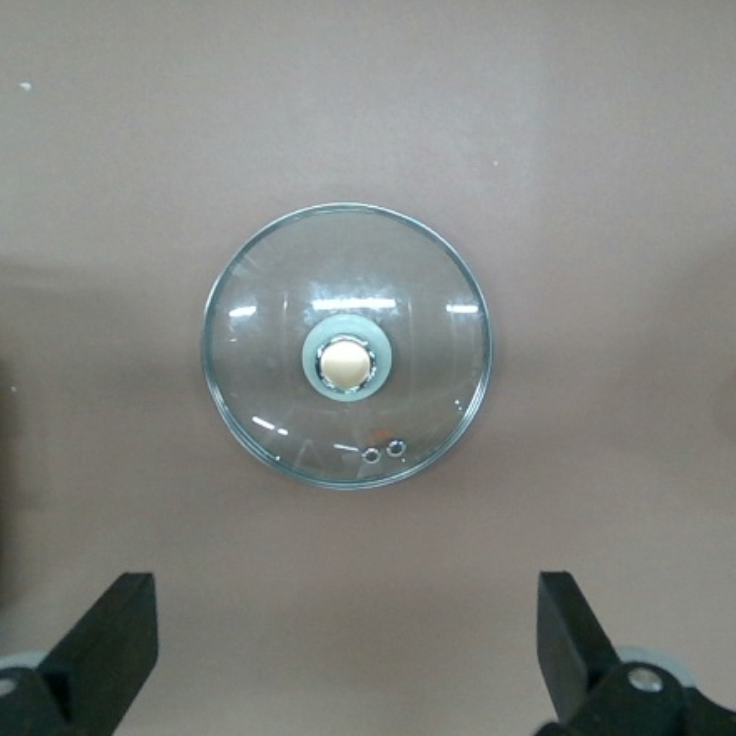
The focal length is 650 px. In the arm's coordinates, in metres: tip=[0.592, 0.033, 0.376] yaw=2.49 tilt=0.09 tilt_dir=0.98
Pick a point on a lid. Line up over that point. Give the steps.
Lid: pixel (348, 342)
Where the gripper would land: (373, 344)
Gap right in the image: about -0.019 m
Gap up in the image: about 0.005 m
Image right, in the arm's axes = (cos(yaw), sin(yaw)) = (cos(2.49), sin(2.49)) = (-0.795, 0.606)
Image up, in the arm's axes = (-sin(yaw), cos(yaw)) = (-0.606, -0.795)
Move = gap right * image right + gap up * image up = -0.019 * (-0.795, 0.606) + 0.005 * (-0.606, -0.795) = (0.012, -0.015) m
Target = tip + move = (0.592, 0.033) + (0.012, -0.015) = (0.604, 0.018) m
Distance to move = sqrt(0.012^2 + (-0.015)^2) = 0.019 m
Lined up already (within 0.02 m)? 0.019 < 0.02, so yes
